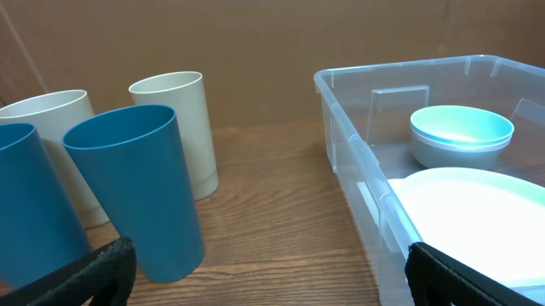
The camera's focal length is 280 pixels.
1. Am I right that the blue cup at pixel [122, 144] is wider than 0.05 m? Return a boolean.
True
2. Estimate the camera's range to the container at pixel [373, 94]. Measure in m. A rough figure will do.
Around 0.44 m.
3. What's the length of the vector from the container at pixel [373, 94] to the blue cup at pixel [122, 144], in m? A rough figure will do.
Around 0.37 m.
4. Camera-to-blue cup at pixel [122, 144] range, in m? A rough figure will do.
Around 0.20 m.
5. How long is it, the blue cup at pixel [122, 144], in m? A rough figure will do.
Around 0.18 m.
